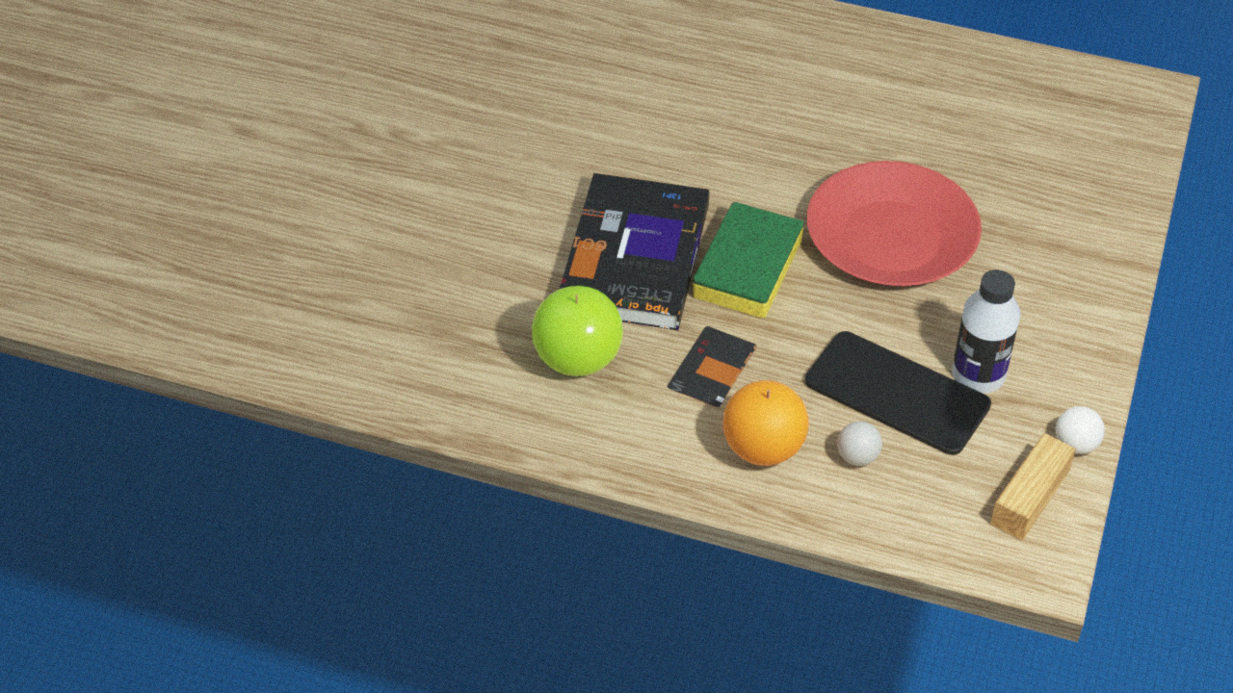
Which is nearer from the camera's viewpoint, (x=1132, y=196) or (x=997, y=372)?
(x=997, y=372)

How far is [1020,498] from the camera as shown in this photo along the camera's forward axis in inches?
69.23

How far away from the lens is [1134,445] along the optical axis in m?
2.65

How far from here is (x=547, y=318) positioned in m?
1.85

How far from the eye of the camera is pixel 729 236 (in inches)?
77.74

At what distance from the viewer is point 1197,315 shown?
9.169ft

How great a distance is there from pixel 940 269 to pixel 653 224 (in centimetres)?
28.1

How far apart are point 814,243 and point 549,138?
31.4 cm

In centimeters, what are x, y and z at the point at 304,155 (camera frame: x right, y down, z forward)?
(-31.9, -19.6, 208.6)

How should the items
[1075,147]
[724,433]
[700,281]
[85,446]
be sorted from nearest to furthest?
[724,433] → [700,281] → [1075,147] → [85,446]

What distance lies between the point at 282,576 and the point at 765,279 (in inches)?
34.24

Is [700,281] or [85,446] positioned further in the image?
[85,446]

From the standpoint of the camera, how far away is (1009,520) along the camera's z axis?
1.76 metres

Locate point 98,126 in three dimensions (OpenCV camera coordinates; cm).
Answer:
(-53.8, -22.9, 211.4)

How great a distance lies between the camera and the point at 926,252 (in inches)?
78.43

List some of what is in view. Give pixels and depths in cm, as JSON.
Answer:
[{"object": "ball", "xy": [859, 443], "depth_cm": 179.7}, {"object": "sponge", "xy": [747, 259], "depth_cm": 195.5}]

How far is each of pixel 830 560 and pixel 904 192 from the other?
449 millimetres

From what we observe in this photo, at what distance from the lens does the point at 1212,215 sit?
9.581ft
